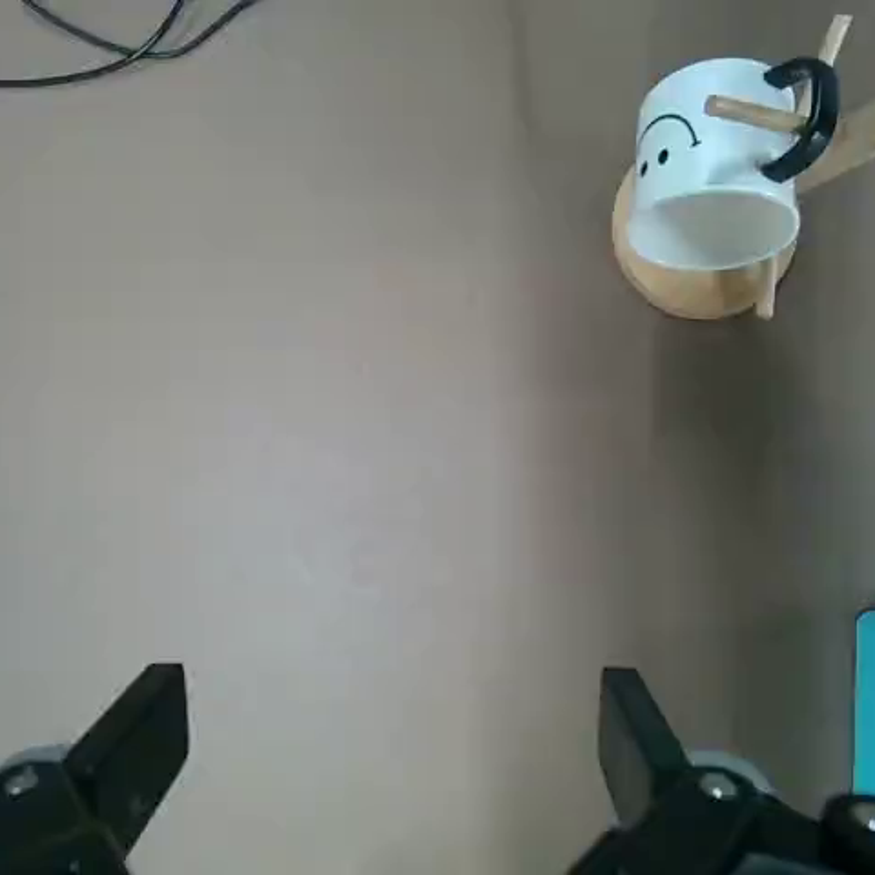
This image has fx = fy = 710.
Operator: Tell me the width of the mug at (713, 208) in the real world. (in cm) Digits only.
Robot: 9.0
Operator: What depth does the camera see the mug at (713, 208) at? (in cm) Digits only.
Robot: 38.8
